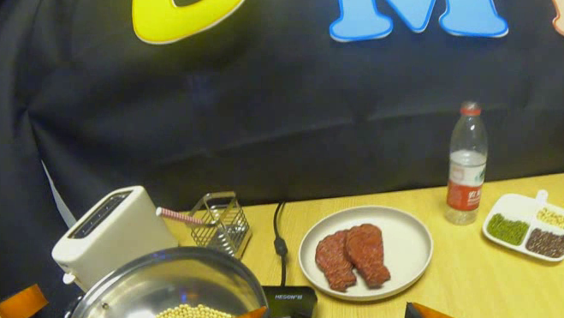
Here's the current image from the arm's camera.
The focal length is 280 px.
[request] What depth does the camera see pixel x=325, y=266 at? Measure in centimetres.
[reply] 37.9 centimetres
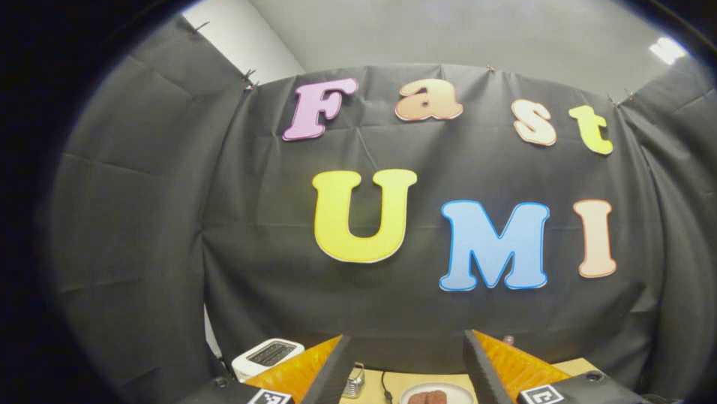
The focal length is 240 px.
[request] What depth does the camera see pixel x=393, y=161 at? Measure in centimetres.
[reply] 79.6 centimetres
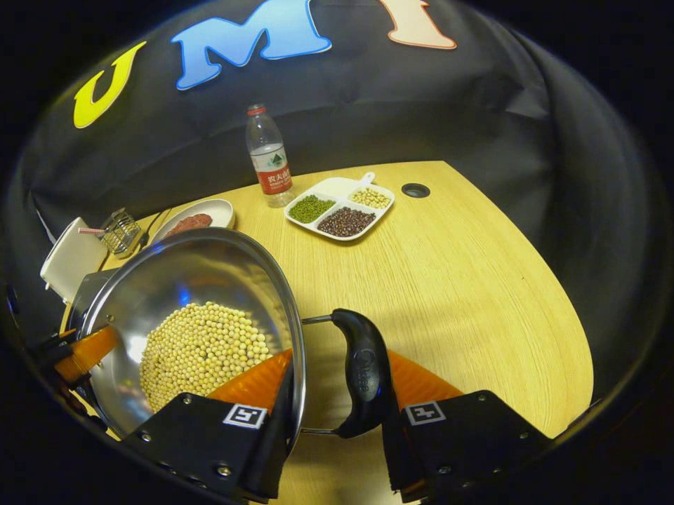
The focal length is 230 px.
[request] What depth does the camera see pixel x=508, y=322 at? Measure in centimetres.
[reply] 19.1 centimetres
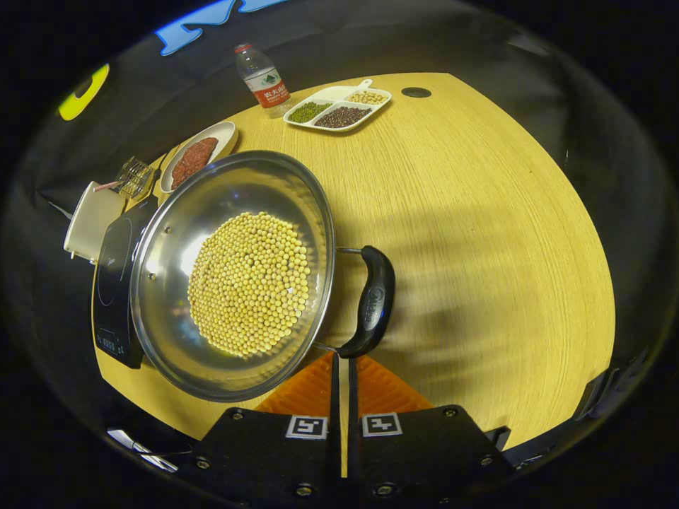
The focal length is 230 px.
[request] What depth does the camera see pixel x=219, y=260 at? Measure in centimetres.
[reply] 24.8 centimetres
